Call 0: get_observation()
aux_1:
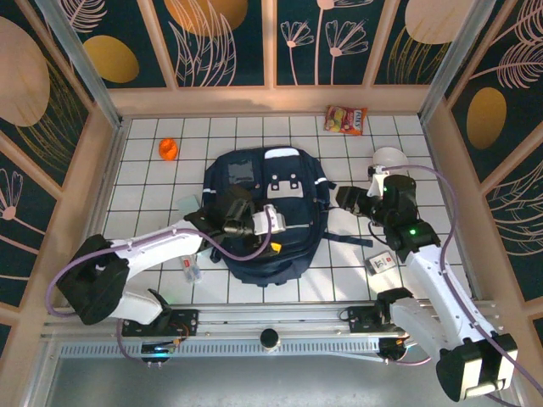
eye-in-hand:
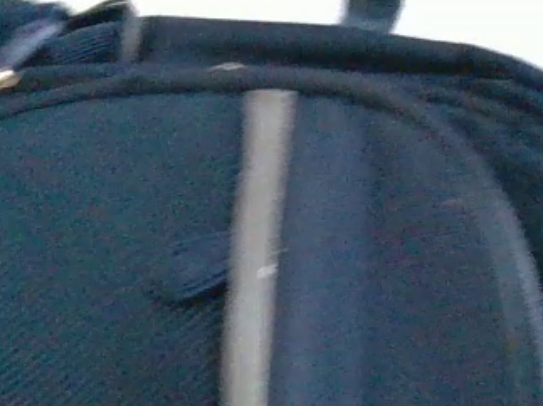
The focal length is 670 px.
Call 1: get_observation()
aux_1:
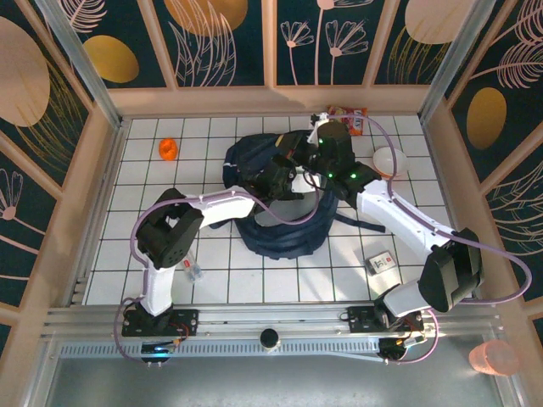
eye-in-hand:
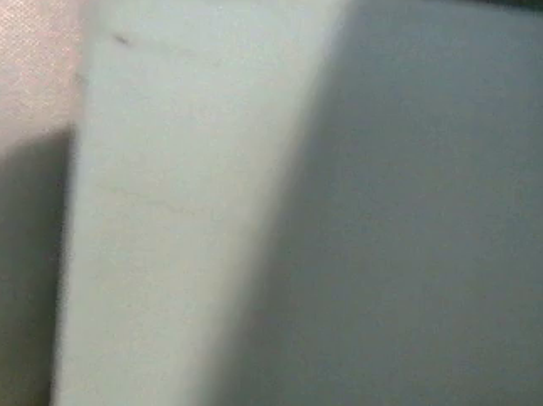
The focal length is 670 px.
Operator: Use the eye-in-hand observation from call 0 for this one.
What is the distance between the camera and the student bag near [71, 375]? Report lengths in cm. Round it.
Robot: 14 cm
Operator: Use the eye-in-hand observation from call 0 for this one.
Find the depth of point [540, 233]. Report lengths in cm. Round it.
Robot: 13 cm
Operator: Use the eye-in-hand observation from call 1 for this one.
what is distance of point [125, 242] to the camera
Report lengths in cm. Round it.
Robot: 7 cm
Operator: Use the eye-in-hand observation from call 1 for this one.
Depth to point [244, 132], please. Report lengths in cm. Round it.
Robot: 7 cm
